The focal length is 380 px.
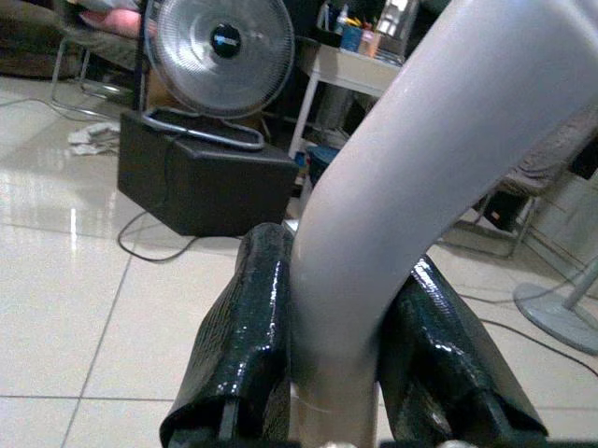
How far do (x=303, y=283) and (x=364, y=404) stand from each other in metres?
0.033

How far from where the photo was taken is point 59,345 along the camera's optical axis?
751 mm

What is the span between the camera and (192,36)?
1005 millimetres

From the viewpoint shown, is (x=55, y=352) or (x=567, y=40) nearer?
(x=567, y=40)

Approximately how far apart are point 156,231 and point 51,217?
27.7 centimetres

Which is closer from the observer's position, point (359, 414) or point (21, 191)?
point (359, 414)

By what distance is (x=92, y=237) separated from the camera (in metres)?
1.019

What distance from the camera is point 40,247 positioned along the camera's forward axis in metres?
0.938

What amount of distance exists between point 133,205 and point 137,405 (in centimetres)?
67.5

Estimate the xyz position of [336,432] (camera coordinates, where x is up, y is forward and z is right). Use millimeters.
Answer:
(-45, 81, 8)

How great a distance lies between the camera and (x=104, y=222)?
108.6 cm

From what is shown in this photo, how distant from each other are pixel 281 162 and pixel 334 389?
3.633ft

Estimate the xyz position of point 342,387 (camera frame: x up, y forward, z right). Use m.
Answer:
(-0.033, 0.074, 0.008)

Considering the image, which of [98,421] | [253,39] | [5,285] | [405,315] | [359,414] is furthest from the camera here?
[253,39]

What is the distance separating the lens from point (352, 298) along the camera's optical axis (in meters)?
0.063

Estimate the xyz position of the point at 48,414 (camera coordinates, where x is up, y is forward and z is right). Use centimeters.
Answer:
(-33.4, 65.0, -43.5)

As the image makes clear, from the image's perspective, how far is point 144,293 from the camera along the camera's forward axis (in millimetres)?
912

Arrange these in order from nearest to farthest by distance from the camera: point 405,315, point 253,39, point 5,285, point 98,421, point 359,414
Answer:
point 405,315
point 359,414
point 98,421
point 5,285
point 253,39

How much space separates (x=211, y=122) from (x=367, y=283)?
124.4 centimetres

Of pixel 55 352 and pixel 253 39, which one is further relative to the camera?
pixel 253 39

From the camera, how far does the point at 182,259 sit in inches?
41.29

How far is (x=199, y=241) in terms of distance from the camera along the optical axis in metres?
1.147

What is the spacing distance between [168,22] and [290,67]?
35.4 centimetres
